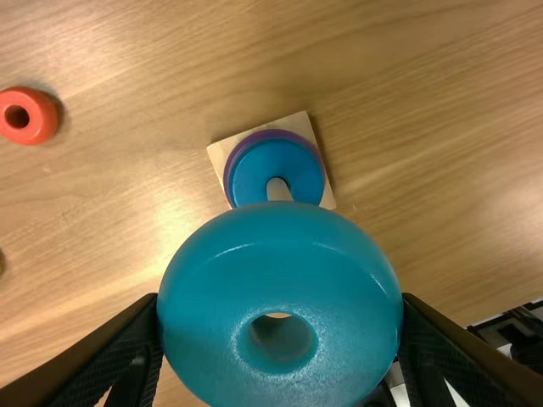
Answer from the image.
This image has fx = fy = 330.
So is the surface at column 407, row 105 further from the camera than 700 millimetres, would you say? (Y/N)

N

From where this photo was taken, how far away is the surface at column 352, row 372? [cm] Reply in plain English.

The range from the camera to the surface at column 352, row 372 is 8.1 centimetres.

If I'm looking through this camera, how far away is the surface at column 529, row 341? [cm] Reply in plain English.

The camera sees the surface at column 529, row 341 at a depth of 33.5 centimetres.

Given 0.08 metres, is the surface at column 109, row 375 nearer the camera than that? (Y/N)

Y

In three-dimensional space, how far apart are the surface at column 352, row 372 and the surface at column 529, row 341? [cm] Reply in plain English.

The straight-line distance between the surface at column 352, row 372 and the surface at column 529, row 341 is 36.4 centimetres.

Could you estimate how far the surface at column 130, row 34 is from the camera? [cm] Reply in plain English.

Looking through the camera, the surface at column 130, row 34 is about 25.4 centimetres away.

